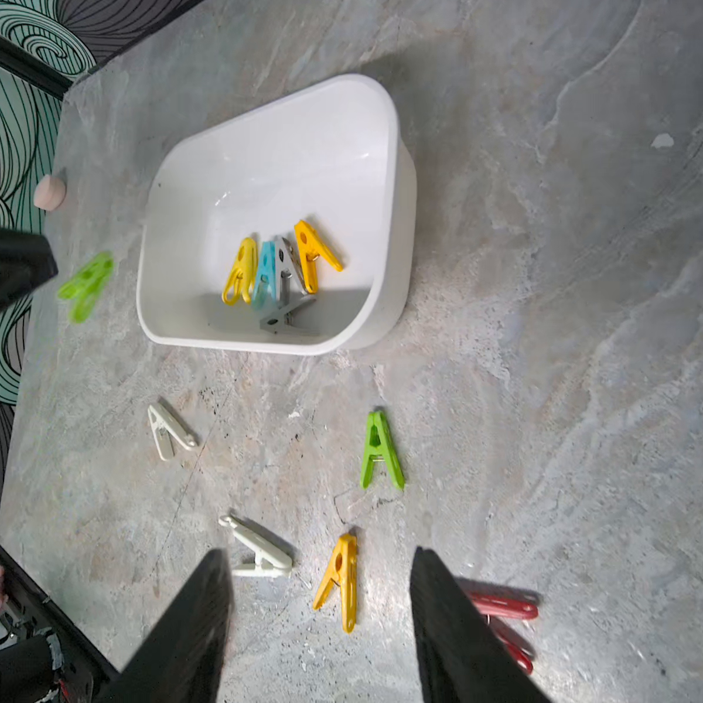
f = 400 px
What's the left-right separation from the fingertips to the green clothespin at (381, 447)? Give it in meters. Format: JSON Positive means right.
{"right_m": 0.045}

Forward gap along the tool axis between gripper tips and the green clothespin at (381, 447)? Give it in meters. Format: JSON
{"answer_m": 0.147}

